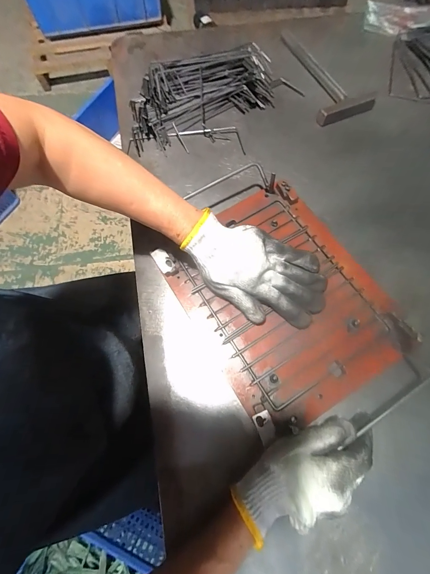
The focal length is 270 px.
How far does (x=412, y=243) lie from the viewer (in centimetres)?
40.9

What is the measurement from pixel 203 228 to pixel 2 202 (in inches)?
51.51

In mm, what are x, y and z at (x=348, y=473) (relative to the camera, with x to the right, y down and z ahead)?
(125, 175, 256)

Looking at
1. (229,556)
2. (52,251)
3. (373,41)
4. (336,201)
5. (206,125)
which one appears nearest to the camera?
(229,556)

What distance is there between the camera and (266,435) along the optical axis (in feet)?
0.99

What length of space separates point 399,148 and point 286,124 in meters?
0.20

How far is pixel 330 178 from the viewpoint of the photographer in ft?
1.48

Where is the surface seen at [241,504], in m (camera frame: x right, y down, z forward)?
(0.026, 0.210, 0.264)

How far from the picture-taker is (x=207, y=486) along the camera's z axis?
31.8cm

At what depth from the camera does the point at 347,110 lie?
492 millimetres

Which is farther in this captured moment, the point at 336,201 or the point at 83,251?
the point at 83,251

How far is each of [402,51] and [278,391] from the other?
0.72 metres

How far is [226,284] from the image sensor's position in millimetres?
344

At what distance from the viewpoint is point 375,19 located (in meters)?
0.61

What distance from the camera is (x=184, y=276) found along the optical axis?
39.0 cm

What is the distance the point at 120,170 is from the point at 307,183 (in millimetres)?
301

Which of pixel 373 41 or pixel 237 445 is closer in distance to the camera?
pixel 237 445

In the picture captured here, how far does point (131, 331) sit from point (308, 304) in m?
0.31

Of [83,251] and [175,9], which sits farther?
[175,9]

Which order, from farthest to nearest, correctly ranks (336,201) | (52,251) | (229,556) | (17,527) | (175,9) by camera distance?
(175,9)
(52,251)
(336,201)
(229,556)
(17,527)

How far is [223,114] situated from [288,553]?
641 mm

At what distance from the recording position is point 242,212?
16.78 inches

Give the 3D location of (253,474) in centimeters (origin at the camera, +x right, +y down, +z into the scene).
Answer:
(3.9, 19.0, 27.8)
